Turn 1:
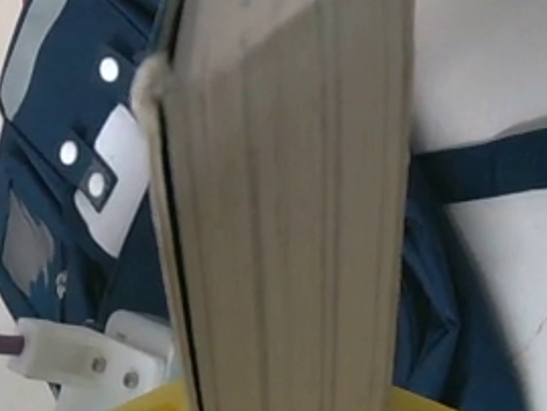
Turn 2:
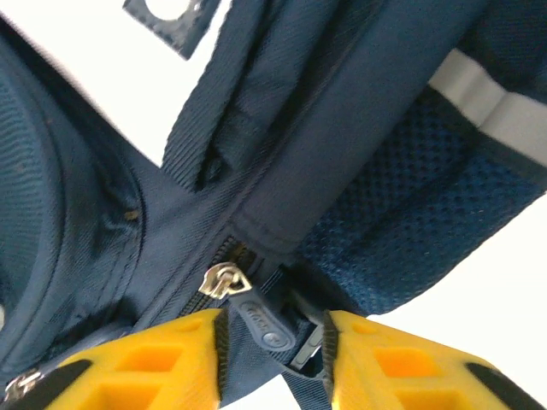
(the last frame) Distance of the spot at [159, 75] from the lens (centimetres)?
About 9.5 centimetres from the camera.
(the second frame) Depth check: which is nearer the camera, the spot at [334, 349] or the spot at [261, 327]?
The spot at [334, 349] is in front.
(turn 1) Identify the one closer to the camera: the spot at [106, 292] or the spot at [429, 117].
Looks like the spot at [429, 117].
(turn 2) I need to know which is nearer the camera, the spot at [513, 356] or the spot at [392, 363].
The nearer one is the spot at [392, 363].
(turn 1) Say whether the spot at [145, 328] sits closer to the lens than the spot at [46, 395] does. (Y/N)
Y
